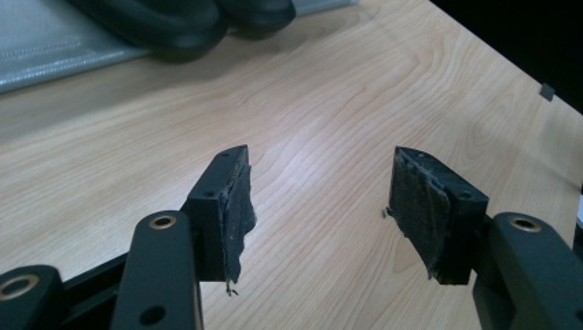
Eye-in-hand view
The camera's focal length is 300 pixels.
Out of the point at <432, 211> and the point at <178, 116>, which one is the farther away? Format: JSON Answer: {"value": "point at <178, 116>"}
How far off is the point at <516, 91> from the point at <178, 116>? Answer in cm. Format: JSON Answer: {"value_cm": 48.3}
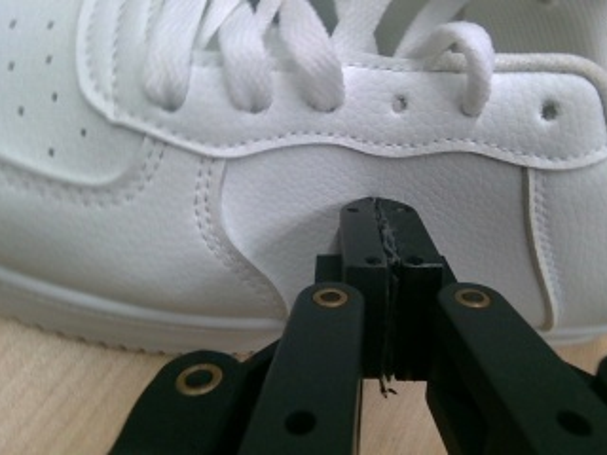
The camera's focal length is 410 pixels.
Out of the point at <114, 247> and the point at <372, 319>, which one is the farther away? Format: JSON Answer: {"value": "point at <114, 247>"}
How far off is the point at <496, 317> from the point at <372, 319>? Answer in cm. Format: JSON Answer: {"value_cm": 2.2}
